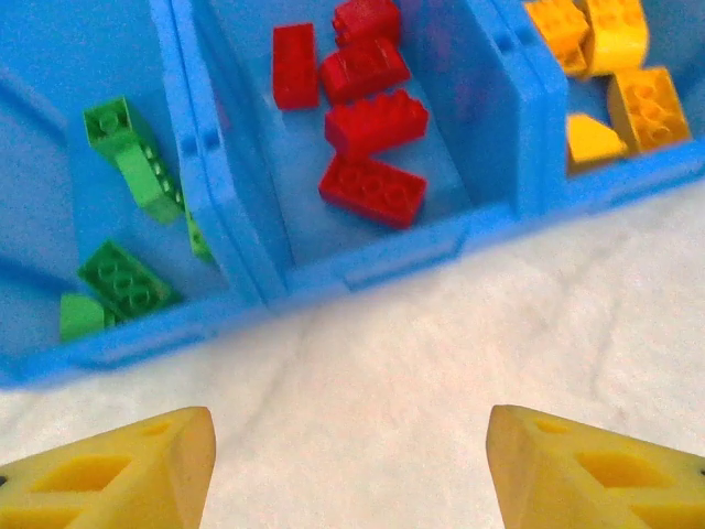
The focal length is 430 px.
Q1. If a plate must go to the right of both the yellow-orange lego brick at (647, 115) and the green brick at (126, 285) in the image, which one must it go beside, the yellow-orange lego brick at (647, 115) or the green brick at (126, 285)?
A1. the yellow-orange lego brick

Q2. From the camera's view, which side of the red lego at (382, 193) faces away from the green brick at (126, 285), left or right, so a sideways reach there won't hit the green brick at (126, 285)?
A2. right

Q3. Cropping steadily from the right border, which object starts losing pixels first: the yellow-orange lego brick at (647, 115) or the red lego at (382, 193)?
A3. the yellow-orange lego brick

